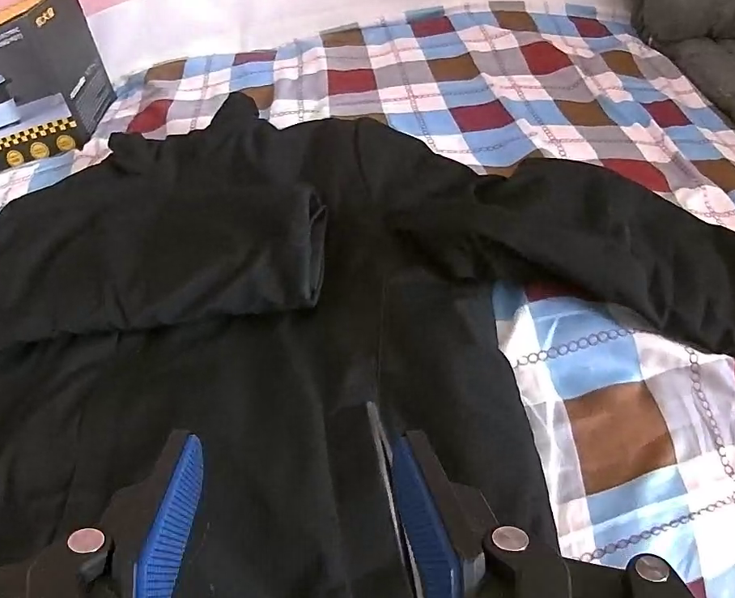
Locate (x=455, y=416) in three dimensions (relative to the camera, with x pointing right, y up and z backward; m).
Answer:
(0.051, -0.066, -0.277)

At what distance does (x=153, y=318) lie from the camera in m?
0.342

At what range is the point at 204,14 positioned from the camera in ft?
2.394

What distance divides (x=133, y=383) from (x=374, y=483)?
175 millimetres

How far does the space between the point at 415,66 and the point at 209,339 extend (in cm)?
55.8

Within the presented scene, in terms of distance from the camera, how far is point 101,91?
70.6 centimetres

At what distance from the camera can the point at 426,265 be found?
14.30 inches

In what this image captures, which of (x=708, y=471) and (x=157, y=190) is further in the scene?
(x=157, y=190)

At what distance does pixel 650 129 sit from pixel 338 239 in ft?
1.525

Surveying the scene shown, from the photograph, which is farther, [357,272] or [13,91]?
[13,91]

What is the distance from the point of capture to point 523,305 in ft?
1.183

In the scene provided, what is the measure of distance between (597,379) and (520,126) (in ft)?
1.145

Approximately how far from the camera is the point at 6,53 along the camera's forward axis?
1.650 ft

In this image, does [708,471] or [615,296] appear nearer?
[708,471]

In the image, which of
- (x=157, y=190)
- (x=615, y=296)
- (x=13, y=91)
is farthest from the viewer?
(x=13, y=91)

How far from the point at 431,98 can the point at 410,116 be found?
6.3 cm

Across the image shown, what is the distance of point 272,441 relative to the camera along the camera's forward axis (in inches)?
10.66

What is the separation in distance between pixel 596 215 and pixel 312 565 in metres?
0.313

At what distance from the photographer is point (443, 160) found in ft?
1.540

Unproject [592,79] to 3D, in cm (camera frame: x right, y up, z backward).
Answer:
(34.5, 32.4, -64.0)

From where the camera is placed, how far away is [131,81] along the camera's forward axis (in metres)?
0.750

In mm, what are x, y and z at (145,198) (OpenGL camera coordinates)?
(-218, 103, -456)

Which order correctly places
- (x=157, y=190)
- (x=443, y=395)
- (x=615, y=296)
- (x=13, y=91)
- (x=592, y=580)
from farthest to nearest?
(x=13, y=91) → (x=157, y=190) → (x=615, y=296) → (x=443, y=395) → (x=592, y=580)
